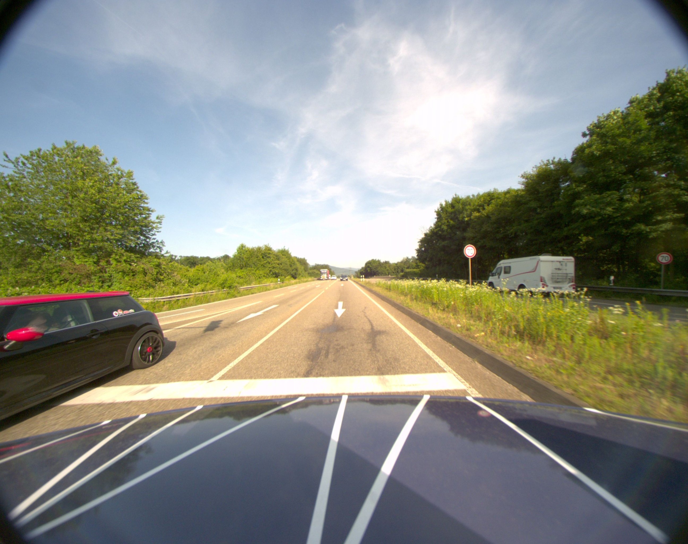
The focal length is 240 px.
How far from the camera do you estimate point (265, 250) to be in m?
46.3

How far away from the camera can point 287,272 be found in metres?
48.9

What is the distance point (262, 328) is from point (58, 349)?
196 inches

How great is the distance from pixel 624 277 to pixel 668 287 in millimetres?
6041

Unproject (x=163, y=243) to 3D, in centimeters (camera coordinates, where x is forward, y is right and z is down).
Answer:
(2131, -1608, -277)

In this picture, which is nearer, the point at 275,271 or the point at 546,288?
the point at 546,288

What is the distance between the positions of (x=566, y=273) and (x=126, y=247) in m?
28.9

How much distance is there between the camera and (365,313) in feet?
32.9

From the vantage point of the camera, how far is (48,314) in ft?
10.4

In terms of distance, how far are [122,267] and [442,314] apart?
61.9 feet

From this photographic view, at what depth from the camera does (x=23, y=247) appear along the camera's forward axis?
13.8 meters

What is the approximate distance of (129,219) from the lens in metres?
16.5

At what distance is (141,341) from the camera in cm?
421

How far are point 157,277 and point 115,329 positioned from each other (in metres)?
16.5

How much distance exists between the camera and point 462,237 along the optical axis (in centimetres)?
3592

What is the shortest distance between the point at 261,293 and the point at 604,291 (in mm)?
27737

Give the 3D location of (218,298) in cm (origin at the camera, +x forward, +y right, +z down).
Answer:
(1899, -996, 190)

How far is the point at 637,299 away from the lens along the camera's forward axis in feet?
43.5

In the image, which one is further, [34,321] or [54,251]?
[54,251]

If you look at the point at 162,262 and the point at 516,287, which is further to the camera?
the point at 162,262

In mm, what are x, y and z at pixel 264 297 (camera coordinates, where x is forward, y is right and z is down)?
(20677, -6922, 1954)

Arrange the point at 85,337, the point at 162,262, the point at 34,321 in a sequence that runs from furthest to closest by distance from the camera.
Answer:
the point at 162,262, the point at 85,337, the point at 34,321

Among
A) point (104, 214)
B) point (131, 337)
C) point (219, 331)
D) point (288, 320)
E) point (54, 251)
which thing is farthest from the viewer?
point (104, 214)
